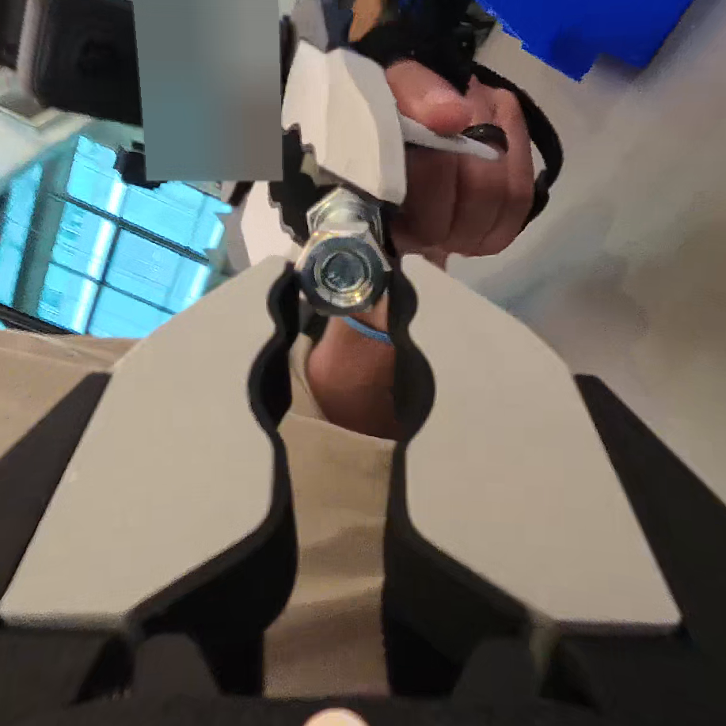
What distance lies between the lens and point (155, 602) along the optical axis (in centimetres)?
6.5

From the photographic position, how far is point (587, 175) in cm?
32.8

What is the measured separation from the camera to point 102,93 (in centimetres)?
22.5

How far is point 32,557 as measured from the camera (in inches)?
2.71

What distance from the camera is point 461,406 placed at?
0.295 ft

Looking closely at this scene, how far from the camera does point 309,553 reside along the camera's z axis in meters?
0.313

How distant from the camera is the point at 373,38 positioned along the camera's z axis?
0.182 meters

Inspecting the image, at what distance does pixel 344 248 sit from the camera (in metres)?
0.119

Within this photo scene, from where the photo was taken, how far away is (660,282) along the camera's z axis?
23.9 cm
